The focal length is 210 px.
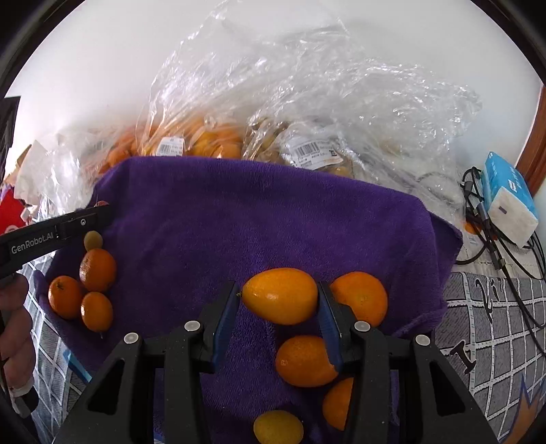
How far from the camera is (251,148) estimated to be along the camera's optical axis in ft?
0.668

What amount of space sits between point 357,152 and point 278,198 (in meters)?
0.088

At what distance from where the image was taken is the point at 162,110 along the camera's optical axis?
22.9 cm

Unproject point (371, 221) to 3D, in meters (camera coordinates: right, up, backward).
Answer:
(0.076, 0.009, -0.156)

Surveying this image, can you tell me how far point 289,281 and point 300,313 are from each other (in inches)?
0.70

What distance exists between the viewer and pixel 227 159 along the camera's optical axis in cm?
18.0

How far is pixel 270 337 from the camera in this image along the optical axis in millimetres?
120

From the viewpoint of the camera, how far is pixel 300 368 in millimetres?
90

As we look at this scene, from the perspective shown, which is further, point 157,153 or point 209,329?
point 157,153

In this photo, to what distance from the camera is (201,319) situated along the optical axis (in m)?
0.081

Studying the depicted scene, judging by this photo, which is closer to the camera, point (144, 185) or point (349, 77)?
point (349, 77)

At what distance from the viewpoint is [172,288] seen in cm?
14.3

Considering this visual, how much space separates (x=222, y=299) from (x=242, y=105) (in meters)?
0.232

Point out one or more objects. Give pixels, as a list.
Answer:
- blue-and-white box [510, 198]

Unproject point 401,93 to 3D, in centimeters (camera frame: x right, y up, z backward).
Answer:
(12.8, 14.3, -15.2)

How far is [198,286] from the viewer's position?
144mm

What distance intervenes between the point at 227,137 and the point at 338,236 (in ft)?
0.562

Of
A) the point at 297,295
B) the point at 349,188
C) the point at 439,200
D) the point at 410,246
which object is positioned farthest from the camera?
the point at 439,200
